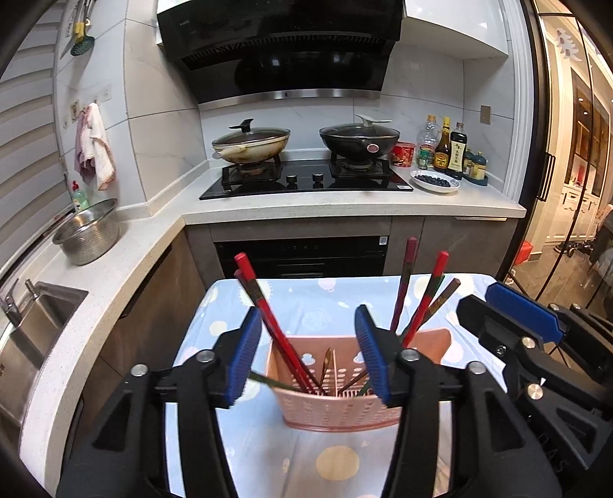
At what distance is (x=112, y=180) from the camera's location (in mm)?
584

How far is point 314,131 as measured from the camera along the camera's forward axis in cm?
107.4

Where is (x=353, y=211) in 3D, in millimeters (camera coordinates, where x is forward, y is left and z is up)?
(682, -139, 110)

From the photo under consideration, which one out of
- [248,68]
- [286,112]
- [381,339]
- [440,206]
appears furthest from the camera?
[286,112]

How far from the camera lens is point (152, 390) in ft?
0.198

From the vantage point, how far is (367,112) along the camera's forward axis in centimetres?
101.1

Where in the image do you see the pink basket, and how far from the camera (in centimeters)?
(337, 406), 17.6 centimeters

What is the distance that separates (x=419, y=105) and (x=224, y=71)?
0.969 meters

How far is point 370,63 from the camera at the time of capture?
0.752m

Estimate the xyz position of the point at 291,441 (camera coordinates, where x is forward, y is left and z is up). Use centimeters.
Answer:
(22.9, 2.0, -24.9)

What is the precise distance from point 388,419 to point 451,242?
2.365 feet

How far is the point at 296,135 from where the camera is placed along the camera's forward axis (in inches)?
42.76

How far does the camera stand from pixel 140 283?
18.30 inches

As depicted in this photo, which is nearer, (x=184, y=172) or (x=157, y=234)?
(x=157, y=234)

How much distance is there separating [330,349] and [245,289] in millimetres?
113

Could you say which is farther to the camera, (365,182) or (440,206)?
(365,182)

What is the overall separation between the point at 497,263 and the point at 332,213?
0.829m

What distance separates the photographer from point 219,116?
1014mm
